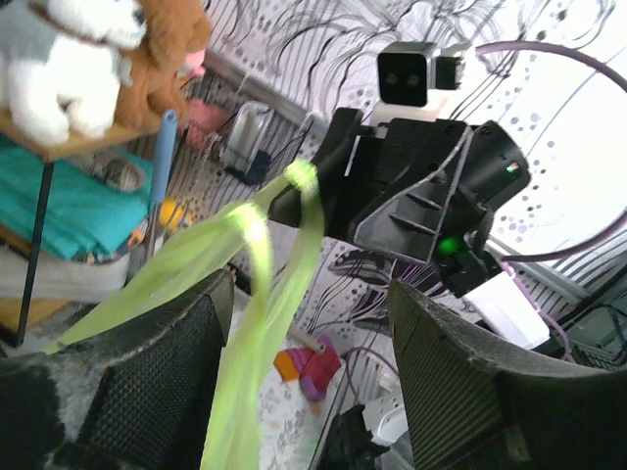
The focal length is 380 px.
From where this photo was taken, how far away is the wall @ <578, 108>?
64.7 cm
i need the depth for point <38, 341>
62.7 cm
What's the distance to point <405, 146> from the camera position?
26.7 cm
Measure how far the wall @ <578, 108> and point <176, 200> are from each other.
91.2 cm
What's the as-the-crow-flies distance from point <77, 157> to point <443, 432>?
66.9 cm
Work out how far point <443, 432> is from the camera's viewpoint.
8.6 cm
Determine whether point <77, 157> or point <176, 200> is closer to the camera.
point <77, 157>
